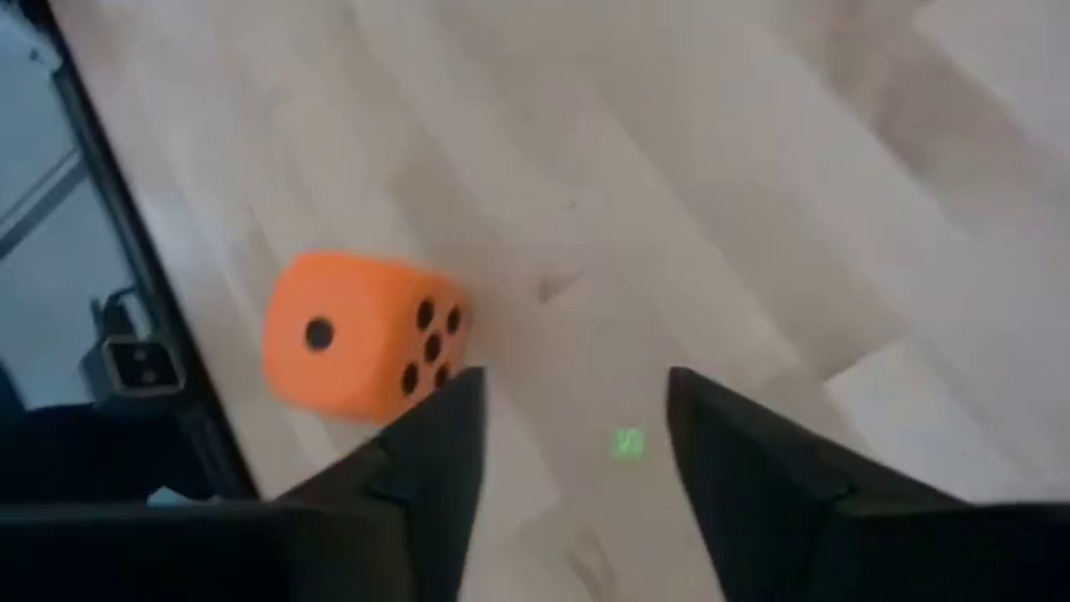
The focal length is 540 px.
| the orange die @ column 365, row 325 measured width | 10.3 centimetres |
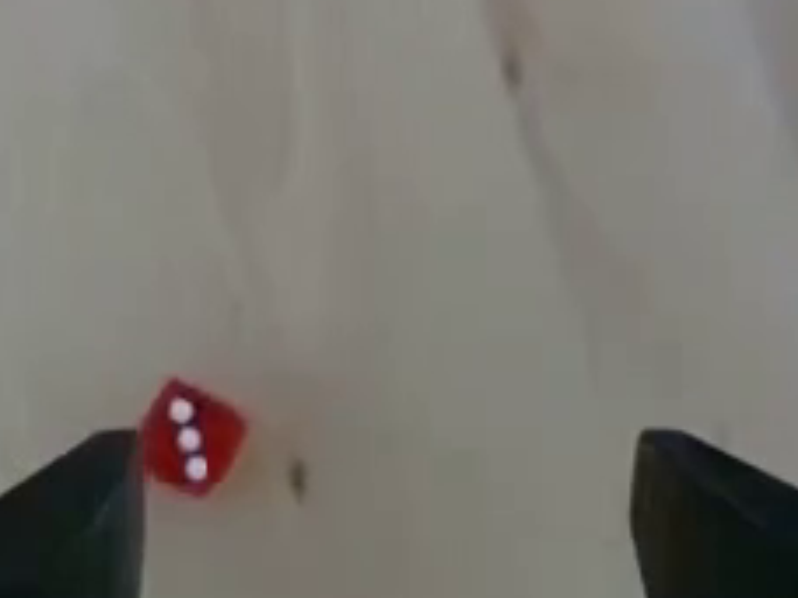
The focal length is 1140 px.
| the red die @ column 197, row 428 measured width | 1.7 centimetres |
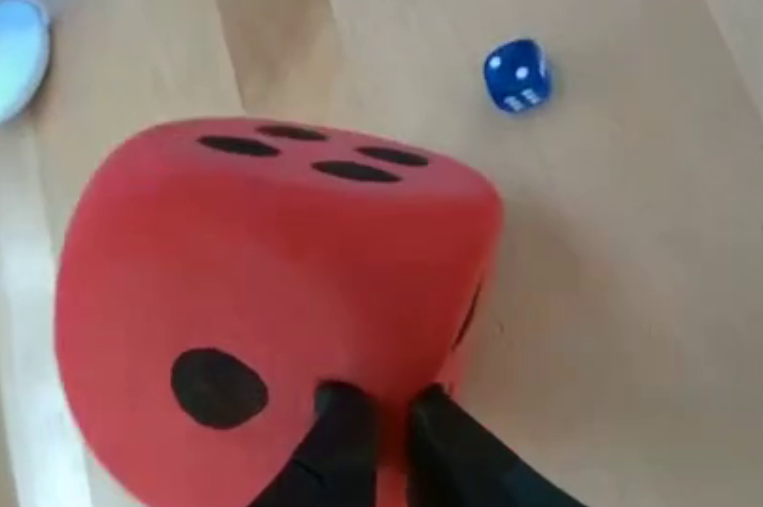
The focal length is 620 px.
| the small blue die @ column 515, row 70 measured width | 1.6 centimetres |
